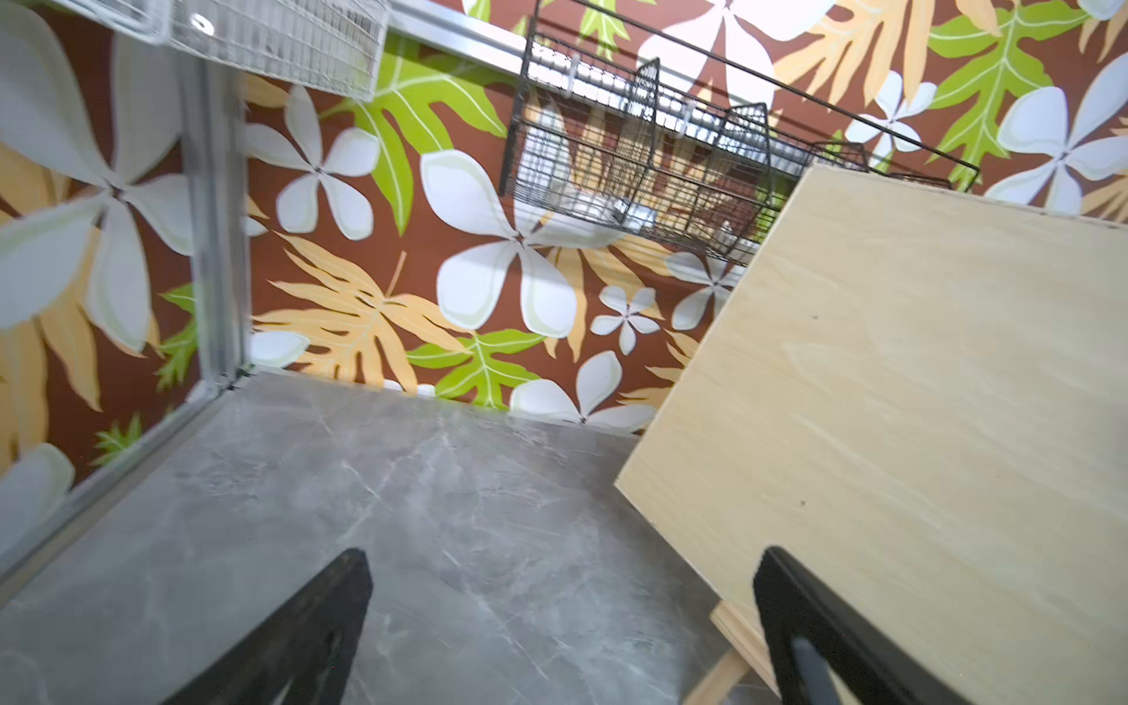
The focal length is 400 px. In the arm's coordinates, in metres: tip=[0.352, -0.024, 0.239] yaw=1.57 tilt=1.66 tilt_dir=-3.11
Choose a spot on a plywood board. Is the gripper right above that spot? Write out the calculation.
Plywood board: at (890, 424)
Where the gripper would land: below the image
Gap right in the image ≈ 0.212 m
Gap up in the image ≈ 0.143 m
Image right, in the arm's axes = (cos(yaw), sin(yaw)) = (cos(1.57), sin(1.57)) = (0.001, 1.000)
Image up, in the arm's axes = (-sin(yaw), cos(yaw)) = (-1.000, 0.001)
Move = gap right * image right + gap up * image up = 0.212 * (0.001, 1.000) + 0.143 * (-1.000, 0.001) = (-0.143, 0.212) m
Target = tip + move = (0.352, -0.024) + (-0.143, 0.212) = (0.209, 0.188) m
Distance to move = sqrt((-0.143)^2 + 0.212^2) = 0.256 m
Lined up (within 0.02 m)? 0.256 >= 0.02, so no
